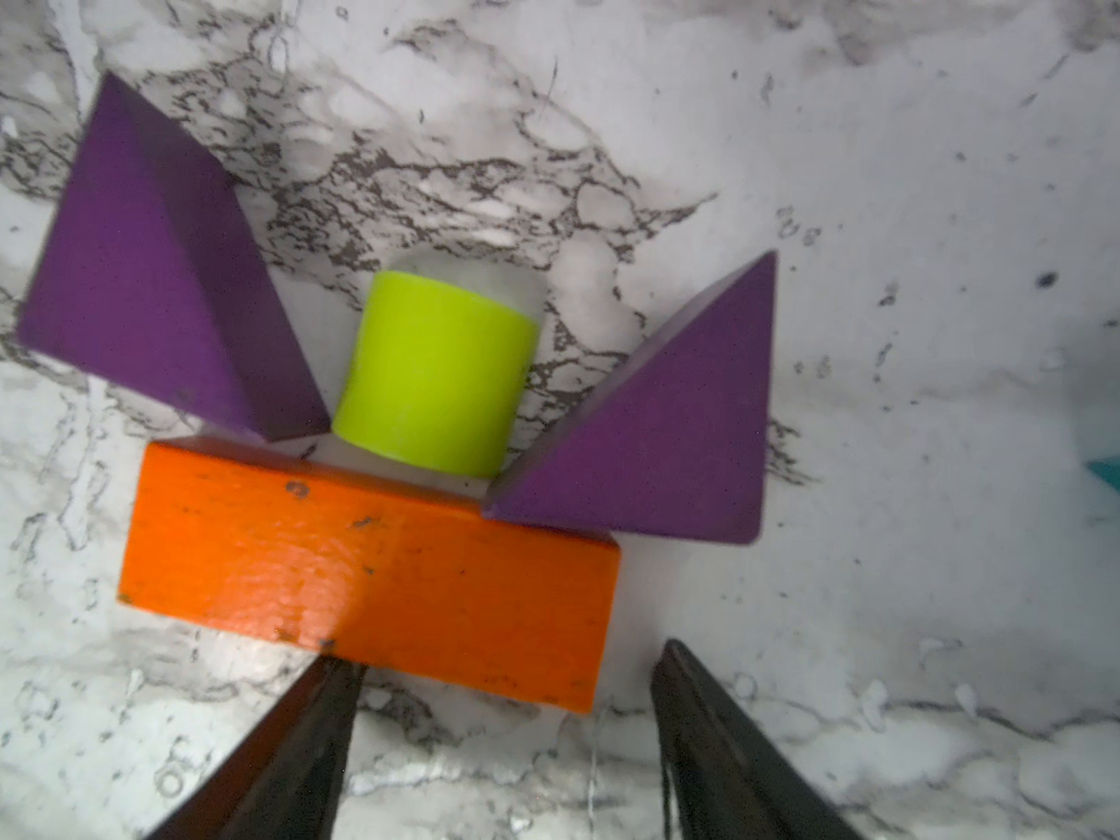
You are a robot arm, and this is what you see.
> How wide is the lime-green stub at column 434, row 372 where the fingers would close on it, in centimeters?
approximately 3.1 centimeters
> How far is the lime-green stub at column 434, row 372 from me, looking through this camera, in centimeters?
approximately 8.2 centimeters
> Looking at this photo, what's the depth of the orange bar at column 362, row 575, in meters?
approximately 0.083 meters
